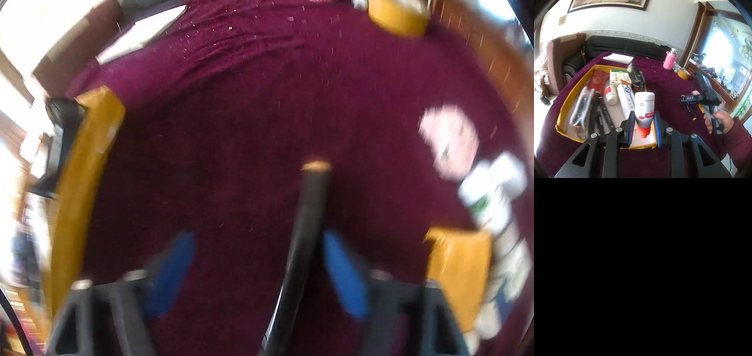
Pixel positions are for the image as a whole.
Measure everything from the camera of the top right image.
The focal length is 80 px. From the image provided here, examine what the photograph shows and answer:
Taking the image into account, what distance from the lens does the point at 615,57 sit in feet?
1.791

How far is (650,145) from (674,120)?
15.0 cm

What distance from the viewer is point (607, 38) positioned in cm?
120.1

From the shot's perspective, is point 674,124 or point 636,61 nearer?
point 674,124

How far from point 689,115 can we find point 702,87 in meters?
0.131

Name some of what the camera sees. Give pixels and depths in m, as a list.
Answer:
- red cap (644,132): 0.110 m
- yellow-rimmed tray (575,88): 0.182 m
- pink knit-covered flask (670,61): 0.620 m

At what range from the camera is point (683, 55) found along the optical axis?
5.199 ft

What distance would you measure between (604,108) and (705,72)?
1.389 meters

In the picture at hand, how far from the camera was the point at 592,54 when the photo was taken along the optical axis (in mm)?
1171

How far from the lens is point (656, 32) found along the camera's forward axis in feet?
4.653

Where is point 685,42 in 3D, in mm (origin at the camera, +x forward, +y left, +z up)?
(1589, -1043, 1227)

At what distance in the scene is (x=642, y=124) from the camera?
108 millimetres

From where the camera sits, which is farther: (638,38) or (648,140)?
(638,38)

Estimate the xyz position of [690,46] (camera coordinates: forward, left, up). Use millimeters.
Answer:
(1416, -1031, 998)

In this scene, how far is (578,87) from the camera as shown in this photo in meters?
0.203

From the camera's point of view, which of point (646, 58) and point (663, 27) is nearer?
point (646, 58)

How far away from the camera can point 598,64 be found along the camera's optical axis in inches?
15.69

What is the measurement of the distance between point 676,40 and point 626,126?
82.26 inches
